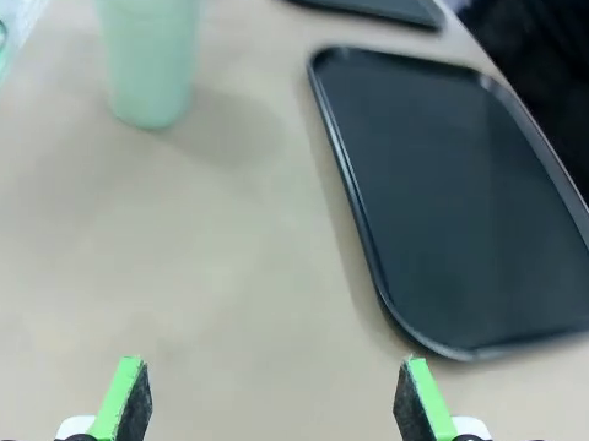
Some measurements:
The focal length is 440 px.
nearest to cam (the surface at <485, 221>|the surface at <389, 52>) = The surface at <485, 221>.
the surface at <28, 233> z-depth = 269 millimeters.
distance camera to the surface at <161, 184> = 317 millimeters.
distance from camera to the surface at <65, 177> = 303 millimeters.
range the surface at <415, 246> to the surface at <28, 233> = 280 millimeters.
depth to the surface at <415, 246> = 323 millimeters.
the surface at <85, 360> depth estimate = 229 millimeters.
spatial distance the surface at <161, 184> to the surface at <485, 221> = 266 millimeters.
